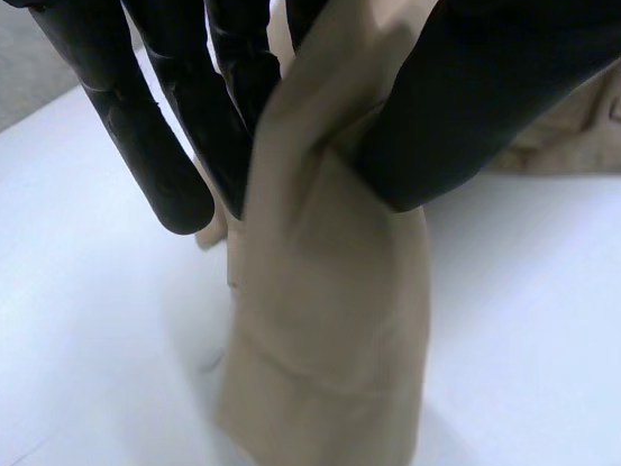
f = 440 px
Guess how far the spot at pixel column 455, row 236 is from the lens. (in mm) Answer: 252 mm
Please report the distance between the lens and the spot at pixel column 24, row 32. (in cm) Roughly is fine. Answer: 58 cm
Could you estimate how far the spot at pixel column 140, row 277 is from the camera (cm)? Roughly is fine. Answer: 32 cm
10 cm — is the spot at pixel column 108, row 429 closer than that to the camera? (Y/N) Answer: N
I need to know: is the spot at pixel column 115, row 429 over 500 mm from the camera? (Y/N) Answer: N
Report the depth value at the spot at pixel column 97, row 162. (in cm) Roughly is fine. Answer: 46 cm
